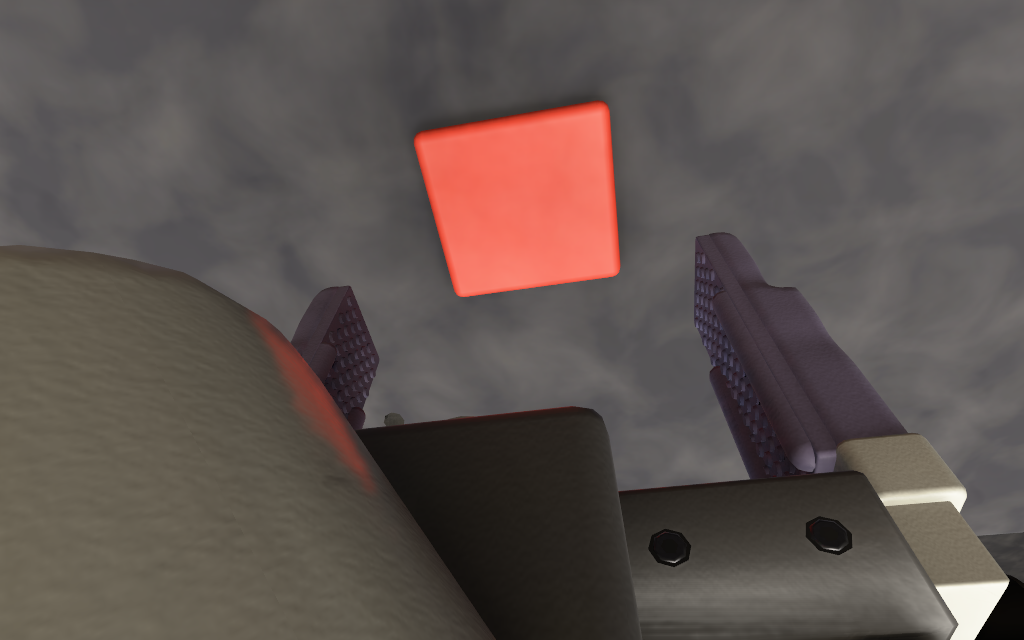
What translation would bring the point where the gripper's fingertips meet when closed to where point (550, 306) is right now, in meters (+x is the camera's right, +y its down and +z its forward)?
(0.013, -0.001, 0.083)

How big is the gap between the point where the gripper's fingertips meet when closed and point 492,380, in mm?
115

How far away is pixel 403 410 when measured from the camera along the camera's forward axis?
0.28m

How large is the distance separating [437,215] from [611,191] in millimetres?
66

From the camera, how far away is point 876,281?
0.758ft

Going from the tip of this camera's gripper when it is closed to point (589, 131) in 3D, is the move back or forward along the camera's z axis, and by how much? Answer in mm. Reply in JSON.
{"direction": "forward", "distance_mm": 32}

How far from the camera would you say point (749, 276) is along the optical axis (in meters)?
0.12

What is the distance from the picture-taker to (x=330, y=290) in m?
0.15

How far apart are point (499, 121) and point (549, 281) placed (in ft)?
0.22

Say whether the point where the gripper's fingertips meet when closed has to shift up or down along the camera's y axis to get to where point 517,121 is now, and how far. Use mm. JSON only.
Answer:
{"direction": "up", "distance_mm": 63}

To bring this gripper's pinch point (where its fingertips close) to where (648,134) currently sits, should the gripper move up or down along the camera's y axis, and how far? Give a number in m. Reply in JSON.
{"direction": "up", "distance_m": 0.062}

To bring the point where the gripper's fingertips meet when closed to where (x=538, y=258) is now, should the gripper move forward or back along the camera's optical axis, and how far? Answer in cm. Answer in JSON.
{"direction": "forward", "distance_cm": 6.1}

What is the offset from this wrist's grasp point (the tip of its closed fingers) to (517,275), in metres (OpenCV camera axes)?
(-0.001, -0.013, 0.065)

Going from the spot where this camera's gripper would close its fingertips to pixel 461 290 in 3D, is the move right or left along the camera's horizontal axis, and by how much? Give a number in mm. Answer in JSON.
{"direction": "left", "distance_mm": 25}

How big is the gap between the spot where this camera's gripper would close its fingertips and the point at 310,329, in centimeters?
5.8

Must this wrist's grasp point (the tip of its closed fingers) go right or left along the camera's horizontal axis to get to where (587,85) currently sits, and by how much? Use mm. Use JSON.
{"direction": "right", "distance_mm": 22}

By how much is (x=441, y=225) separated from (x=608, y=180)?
0.213 feet

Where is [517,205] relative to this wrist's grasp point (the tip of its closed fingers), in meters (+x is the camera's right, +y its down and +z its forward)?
(-0.002, -0.038, 0.048)

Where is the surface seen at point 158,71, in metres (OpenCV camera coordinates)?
(-0.122, -0.086, 0.189)

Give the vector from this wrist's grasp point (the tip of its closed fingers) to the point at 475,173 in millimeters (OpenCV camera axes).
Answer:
(-17, -48, 41)
